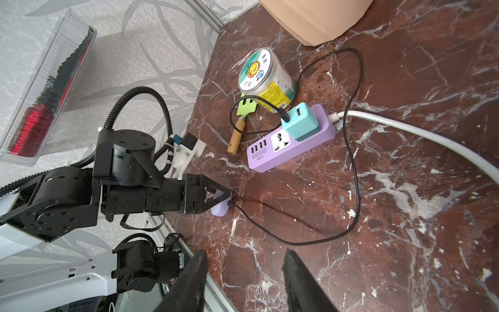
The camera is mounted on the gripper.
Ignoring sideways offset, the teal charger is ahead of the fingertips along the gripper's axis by 18 centimeters.
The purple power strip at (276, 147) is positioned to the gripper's right.
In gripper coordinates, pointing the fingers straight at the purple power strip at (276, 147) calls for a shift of 6 centimeters right and 4 centimeters down.
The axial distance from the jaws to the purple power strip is 23 centimeters.
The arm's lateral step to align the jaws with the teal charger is 8 centimeters right.
